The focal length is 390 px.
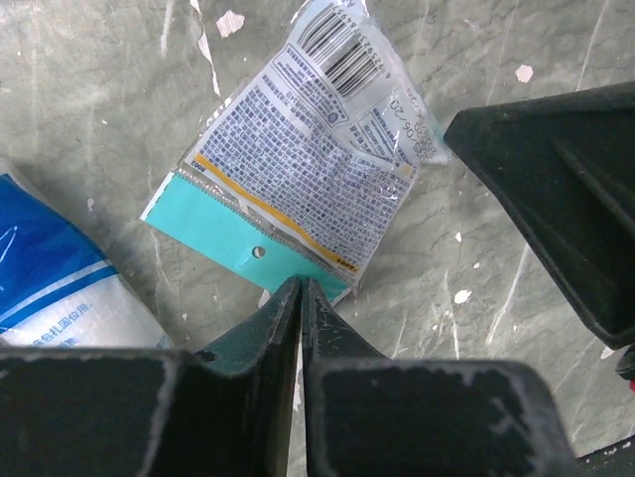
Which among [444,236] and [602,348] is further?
[602,348]

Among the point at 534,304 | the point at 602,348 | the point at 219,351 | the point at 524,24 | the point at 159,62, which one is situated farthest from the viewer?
the point at 602,348

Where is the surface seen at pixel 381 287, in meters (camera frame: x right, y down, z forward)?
(0.027, 0.019, 0.162)

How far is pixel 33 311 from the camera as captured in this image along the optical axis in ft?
0.34

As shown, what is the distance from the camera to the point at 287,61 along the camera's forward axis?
12.6cm

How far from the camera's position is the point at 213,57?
0.401 feet

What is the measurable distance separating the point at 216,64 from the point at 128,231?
0.205 feet

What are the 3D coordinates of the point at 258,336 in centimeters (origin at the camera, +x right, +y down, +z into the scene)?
(-1.3, 2.2, 8.8)

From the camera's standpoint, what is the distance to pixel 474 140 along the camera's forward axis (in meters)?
0.12

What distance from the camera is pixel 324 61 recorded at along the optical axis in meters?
0.13

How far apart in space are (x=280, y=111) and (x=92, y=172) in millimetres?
63

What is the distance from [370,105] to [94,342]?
11.5 cm

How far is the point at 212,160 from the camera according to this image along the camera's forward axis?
13.1 cm

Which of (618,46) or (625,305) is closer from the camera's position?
(625,305)

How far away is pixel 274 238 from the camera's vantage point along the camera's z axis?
14.1 cm

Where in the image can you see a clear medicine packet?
(298, 169)

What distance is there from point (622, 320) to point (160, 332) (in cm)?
13.3

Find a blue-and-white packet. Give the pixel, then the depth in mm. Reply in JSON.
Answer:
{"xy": [60, 287], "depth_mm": 106}

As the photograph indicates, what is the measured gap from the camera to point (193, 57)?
0.397ft
